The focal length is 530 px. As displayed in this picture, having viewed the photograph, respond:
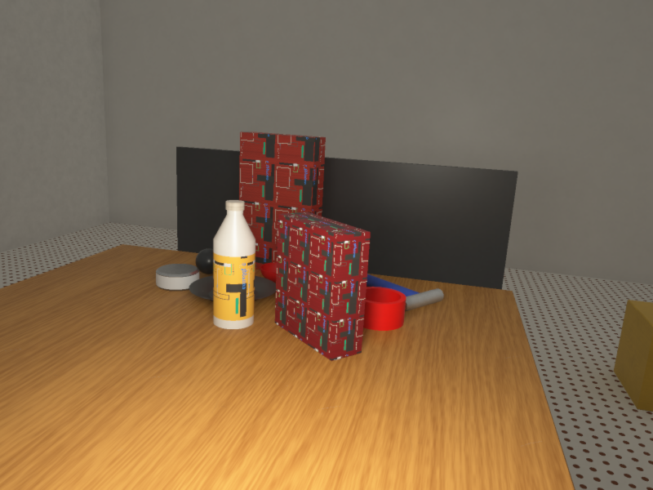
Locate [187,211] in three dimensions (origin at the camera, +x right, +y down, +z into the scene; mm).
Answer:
(-433, -105, 1656)

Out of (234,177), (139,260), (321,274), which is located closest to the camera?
(321,274)

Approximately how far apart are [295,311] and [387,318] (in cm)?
16.3

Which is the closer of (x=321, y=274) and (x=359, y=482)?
(x=359, y=482)

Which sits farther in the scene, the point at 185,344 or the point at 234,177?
the point at 234,177

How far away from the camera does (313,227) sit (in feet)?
2.602

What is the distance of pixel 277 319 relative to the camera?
90.9 centimetres

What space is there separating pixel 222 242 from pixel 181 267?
0.275m

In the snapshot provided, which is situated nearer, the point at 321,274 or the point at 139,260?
the point at 321,274

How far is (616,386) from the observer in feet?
7.561

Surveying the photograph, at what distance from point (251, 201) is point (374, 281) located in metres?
0.330

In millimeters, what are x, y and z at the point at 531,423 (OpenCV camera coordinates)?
(252, 219, 654)

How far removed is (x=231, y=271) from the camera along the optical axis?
862 millimetres

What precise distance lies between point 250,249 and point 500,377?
16.94 inches

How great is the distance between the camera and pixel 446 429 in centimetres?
63.0

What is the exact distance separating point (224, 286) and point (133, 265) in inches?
17.23

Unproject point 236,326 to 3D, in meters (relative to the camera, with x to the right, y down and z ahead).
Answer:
(-0.150, 0.135, 0.886)

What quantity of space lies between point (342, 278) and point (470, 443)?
277 mm

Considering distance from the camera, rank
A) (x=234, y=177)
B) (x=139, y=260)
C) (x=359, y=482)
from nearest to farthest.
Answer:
(x=359, y=482)
(x=139, y=260)
(x=234, y=177)

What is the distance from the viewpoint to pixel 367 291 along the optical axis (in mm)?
981

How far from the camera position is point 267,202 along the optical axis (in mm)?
1181

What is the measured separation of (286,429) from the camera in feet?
2.014

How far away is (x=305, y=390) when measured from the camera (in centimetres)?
70.2
